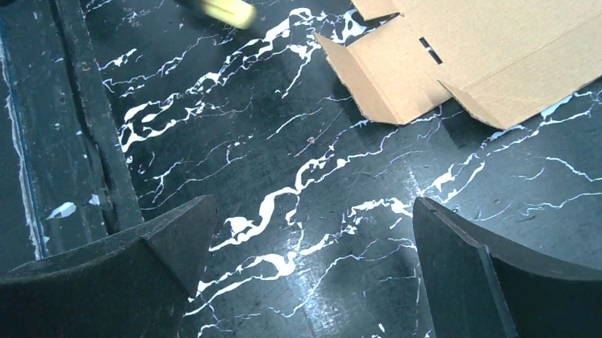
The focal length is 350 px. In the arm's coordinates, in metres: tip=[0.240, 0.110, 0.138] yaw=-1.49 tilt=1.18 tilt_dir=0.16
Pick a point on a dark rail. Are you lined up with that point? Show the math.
Dark rail: at (84, 103)
Where the gripper would land if lowered vertically: (347, 233)
Offset right in the picture ≈ -0.266 m
Offset up in the picture ≈ 0.136 m
Picture right, in the arm's axes = (cos(yaw), sin(yaw)) = (cos(-1.49), sin(-1.49)) = (0.081, -0.997)
Picture up, in the arm's axes = (-sin(yaw), cos(yaw)) = (0.997, 0.081)
Move = offset right × picture right + offset up × picture up = -0.266 × (0.081, -0.997) + 0.136 × (0.997, 0.081) = (0.114, 0.276) m
New position = tip + move = (0.240, 0.110) + (0.114, 0.276) = (0.354, 0.386) m
Length of the move = √(0.114² + 0.276²) = 0.299 m
Lined up (within 0.02 m)? 0.299 ≥ 0.02, so no
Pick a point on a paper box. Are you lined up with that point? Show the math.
Paper box: at (503, 39)
Where the gripper would land if lowered vertically: (347, 233)
Offset right in the picture ≈ 0.133 m
Offset up in the picture ≈ 0.150 m
Picture right, in the arm's axes = (cos(yaw), sin(yaw)) = (cos(-1.49), sin(-1.49)) = (0.081, -0.997)
Picture up, in the arm's axes = (-sin(yaw), cos(yaw)) = (0.997, 0.081)
Move = offset right × picture right + offset up × picture up = 0.133 × (0.081, -0.997) + 0.150 × (0.997, 0.081) = (0.160, -0.120) m
New position = tip + move = (0.240, 0.110) + (0.160, -0.120) = (0.400, -0.010) m
Length of the move = √(0.160² + (-0.120)²) = 0.200 m
Lined up (within 0.02 m)? 0.200 ≥ 0.02, so no
